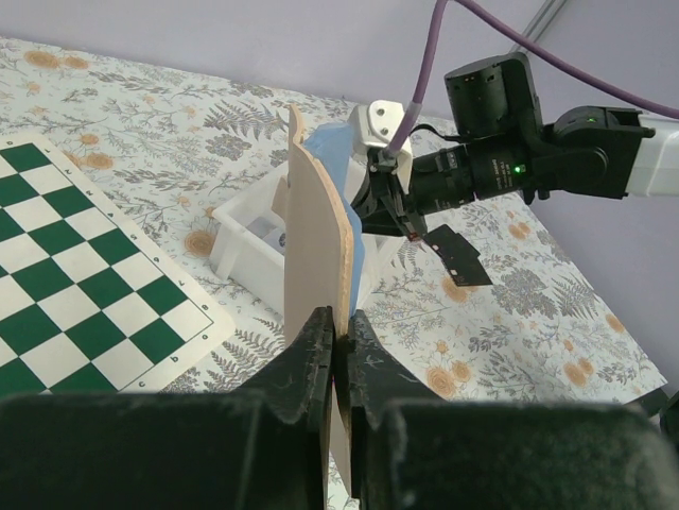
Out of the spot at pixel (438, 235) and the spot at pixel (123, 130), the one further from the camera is the spot at pixel (438, 235).
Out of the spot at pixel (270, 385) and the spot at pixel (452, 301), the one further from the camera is the spot at pixel (452, 301).
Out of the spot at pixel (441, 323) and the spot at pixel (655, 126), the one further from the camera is the spot at pixel (441, 323).
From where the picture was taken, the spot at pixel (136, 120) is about 61 centimeters away.
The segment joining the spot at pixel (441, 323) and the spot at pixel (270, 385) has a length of 56 centimeters.
